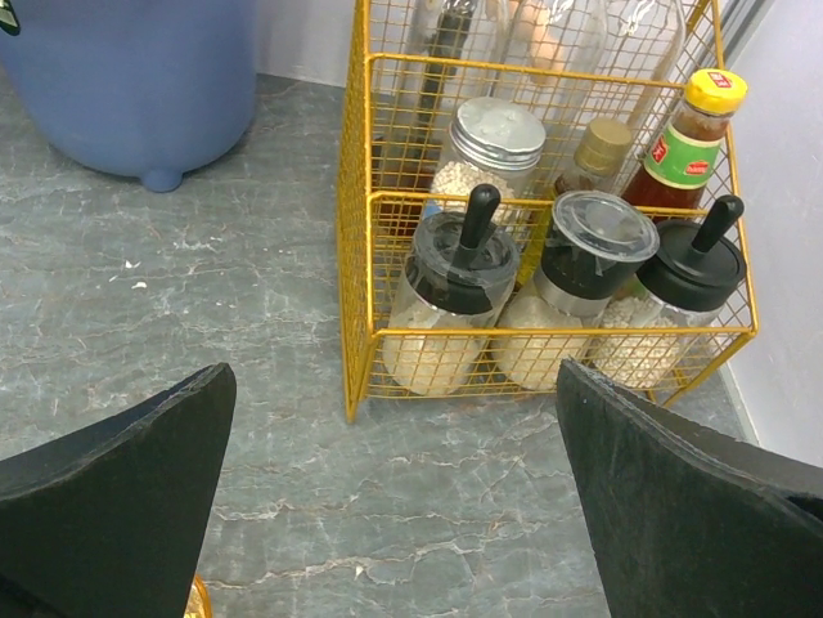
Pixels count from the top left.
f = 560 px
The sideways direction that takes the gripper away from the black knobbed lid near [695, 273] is left.
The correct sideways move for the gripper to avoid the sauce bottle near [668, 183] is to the left.
